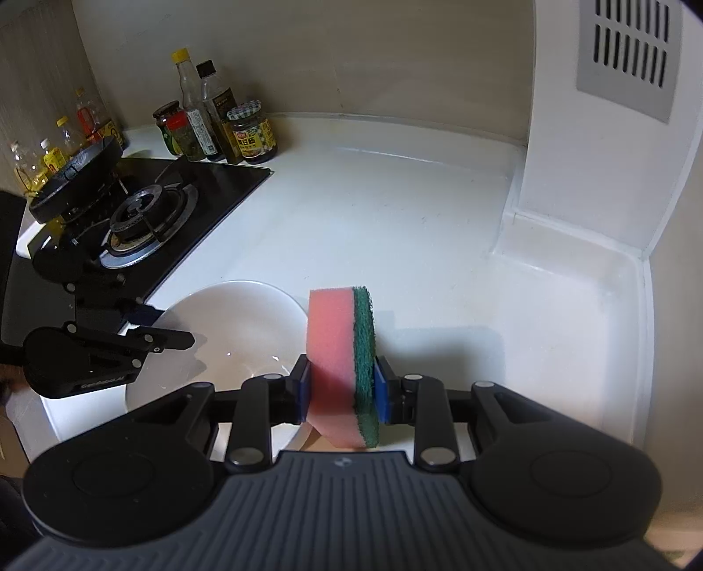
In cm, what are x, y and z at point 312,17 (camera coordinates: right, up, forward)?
(-5.0, 37.6, 33.6)

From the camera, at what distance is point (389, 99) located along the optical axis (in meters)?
0.400

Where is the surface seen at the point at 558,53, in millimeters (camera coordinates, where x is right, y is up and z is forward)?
(149, 168, 151)

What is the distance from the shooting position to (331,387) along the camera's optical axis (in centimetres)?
13.4

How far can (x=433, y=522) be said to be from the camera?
41 mm

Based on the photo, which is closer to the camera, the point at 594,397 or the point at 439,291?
the point at 594,397

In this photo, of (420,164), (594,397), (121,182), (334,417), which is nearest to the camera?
(334,417)

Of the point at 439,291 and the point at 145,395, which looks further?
the point at 439,291

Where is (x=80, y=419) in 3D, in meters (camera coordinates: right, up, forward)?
(-0.323, -0.157, 0.271)

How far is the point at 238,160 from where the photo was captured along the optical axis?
0.525 meters

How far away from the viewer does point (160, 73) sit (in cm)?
54.4

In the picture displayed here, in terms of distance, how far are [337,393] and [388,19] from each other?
1.366 feet

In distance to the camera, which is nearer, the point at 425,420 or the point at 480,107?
the point at 425,420

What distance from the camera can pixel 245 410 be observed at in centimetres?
7.5

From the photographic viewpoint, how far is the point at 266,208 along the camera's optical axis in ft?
1.407

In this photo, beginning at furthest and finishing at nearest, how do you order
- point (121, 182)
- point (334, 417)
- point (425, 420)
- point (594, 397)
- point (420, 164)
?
point (121, 182), point (420, 164), point (594, 397), point (334, 417), point (425, 420)

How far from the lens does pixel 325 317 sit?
152mm

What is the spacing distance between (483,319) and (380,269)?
0.114 meters

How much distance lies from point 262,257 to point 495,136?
1.081 ft

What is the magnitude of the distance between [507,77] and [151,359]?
1.523ft

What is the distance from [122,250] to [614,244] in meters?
0.611

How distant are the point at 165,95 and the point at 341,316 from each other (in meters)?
0.791

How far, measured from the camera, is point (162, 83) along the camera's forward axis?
0.571 metres
